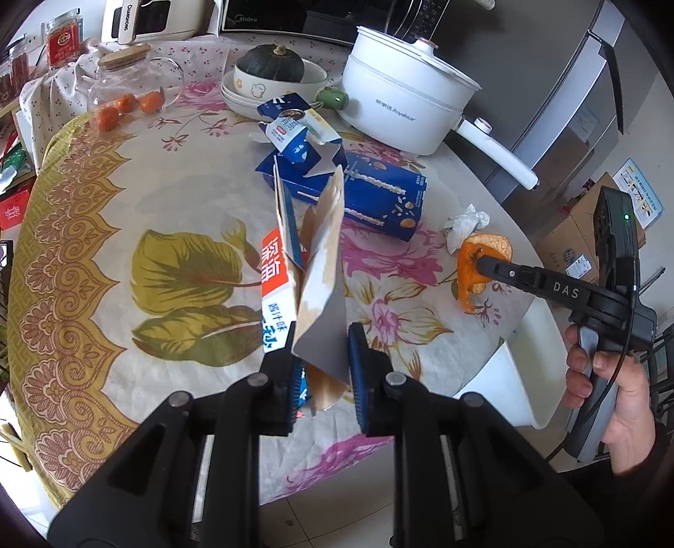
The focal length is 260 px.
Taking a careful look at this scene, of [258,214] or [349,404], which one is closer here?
[349,404]

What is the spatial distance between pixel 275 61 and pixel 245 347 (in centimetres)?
35.8

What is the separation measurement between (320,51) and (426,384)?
603 millimetres

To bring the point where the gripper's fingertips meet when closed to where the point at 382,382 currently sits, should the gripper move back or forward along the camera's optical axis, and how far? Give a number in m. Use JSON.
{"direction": "back", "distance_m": 0.055}

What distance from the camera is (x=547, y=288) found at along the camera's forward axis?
0.426ft

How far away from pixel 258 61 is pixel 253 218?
0.242m

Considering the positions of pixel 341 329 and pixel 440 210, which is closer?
pixel 341 329

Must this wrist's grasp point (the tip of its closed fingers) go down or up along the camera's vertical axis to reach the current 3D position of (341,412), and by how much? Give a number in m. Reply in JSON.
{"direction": "down", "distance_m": 0.075}

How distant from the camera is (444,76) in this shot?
0.259m

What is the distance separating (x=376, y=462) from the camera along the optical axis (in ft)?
1.326

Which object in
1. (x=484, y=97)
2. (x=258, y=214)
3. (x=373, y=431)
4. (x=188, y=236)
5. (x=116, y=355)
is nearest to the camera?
(x=373, y=431)

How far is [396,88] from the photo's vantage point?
298 mm

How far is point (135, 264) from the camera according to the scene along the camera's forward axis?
0.182 m

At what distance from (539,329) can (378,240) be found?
1.517 ft

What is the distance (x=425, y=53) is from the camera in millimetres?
295

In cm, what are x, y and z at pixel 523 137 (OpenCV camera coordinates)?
(46.2, -29.8, 41.6)

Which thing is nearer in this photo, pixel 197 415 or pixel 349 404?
pixel 197 415

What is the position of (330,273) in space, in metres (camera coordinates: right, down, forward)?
(0.002, 0.004, 0.116)

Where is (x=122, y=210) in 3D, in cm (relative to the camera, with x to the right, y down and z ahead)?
(-21.0, -5.7, 20.3)

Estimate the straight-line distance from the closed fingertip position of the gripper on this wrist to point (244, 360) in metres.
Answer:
0.081

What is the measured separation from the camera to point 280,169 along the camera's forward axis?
256 millimetres

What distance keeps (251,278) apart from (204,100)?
0.355 meters

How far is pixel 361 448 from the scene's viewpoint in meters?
0.162

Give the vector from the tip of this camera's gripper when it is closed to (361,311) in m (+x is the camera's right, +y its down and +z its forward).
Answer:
(0.031, 0.006, 0.093)

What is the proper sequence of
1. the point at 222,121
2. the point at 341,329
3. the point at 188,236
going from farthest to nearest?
the point at 222,121
the point at 188,236
the point at 341,329

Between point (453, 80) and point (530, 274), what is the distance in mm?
292

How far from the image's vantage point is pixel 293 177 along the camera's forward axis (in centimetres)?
25.4
